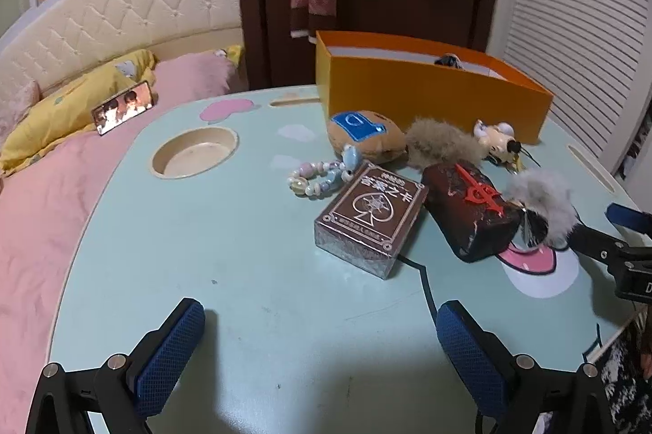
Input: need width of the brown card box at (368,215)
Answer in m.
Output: ~0.040 m
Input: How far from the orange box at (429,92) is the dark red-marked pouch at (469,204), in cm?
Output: ~11.7 cm
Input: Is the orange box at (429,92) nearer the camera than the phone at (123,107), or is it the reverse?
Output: the orange box
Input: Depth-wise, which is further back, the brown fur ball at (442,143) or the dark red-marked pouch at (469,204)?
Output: the brown fur ball
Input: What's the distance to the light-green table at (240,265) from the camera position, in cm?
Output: ~13.3 cm
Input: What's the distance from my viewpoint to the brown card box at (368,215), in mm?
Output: ~127 mm
